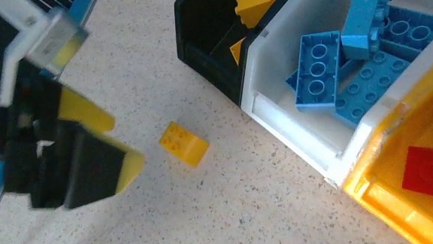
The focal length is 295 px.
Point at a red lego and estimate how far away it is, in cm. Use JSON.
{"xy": [428, 170], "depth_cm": 19.8}
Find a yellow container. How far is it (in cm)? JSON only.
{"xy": [390, 197], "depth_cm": 19.5}
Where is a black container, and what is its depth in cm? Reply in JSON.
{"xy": [210, 38], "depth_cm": 35.5}
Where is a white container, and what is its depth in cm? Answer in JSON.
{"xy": [293, 125], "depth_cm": 24.3}
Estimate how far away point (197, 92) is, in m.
0.367
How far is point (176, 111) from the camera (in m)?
0.376
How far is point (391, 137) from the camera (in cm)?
17.7
